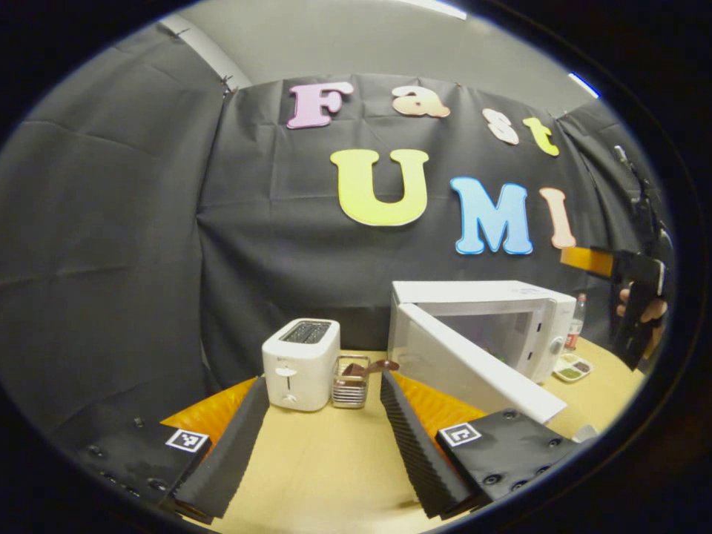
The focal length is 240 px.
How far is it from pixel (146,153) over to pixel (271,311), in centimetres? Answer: 75.5 centimetres
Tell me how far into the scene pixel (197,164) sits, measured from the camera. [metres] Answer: 0.667 metres
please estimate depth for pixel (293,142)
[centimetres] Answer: 76.9 centimetres
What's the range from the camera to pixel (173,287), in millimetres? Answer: 576 millimetres
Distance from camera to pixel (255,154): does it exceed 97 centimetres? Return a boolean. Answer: False
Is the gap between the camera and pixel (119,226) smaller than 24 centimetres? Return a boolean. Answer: False
